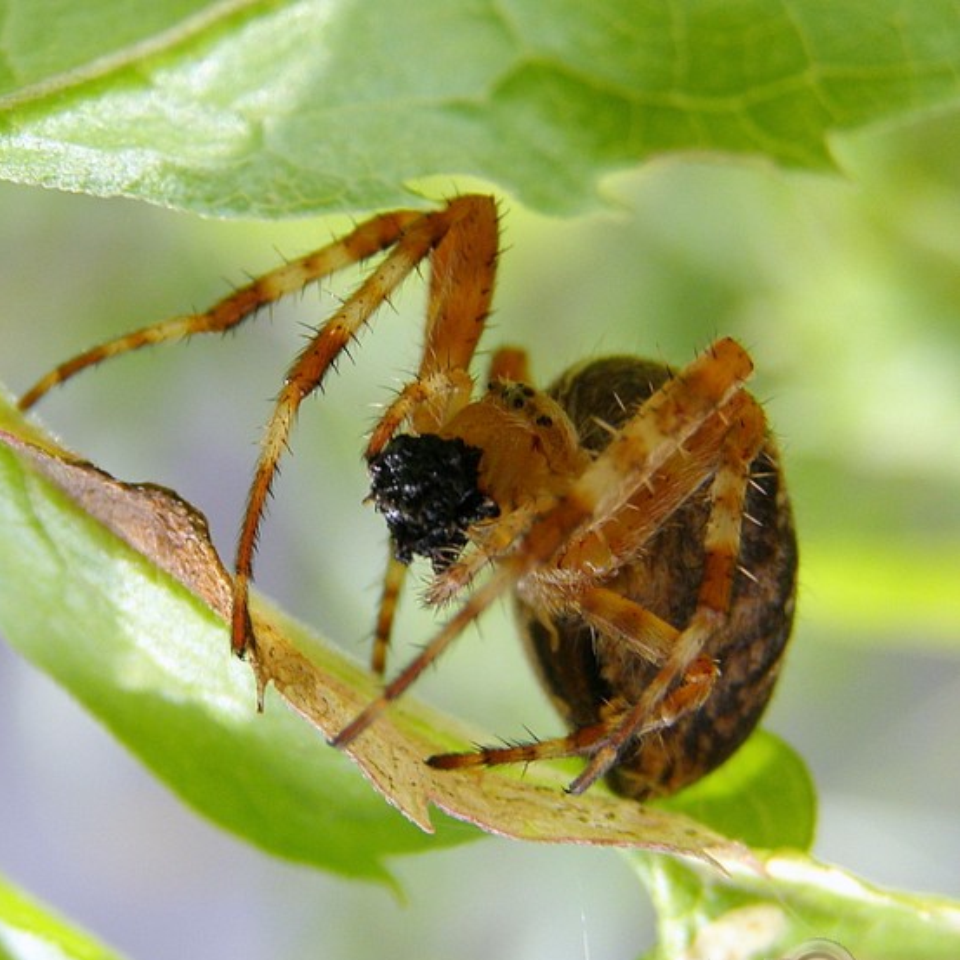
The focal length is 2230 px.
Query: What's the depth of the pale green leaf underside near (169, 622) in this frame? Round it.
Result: The camera is 0.05 meters from the pale green leaf underside near (169, 622).
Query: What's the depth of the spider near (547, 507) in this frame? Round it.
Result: The camera is 0.05 meters from the spider near (547, 507).
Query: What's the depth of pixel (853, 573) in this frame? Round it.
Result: The camera is 0.08 meters from pixel (853, 573).
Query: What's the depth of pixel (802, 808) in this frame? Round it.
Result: The camera is 0.05 meters from pixel (802, 808).
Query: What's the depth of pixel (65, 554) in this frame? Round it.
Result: The camera is 0.05 meters from pixel (65, 554).
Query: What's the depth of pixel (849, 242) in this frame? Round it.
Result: The camera is 0.08 meters from pixel (849, 242).
